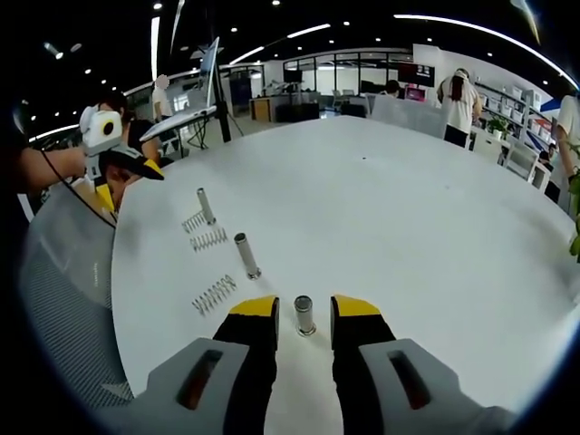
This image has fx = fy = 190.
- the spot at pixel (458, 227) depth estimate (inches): 9.0
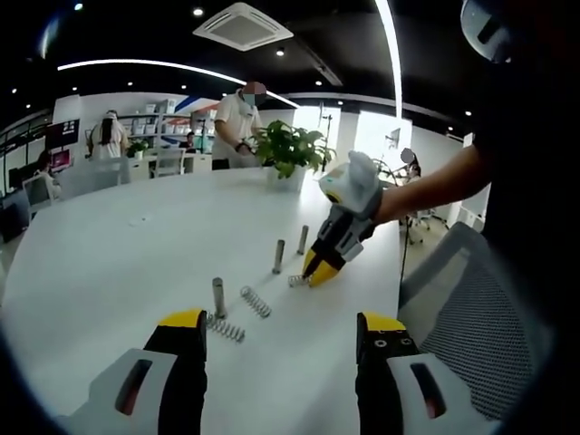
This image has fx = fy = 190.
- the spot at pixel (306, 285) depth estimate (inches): 11.4
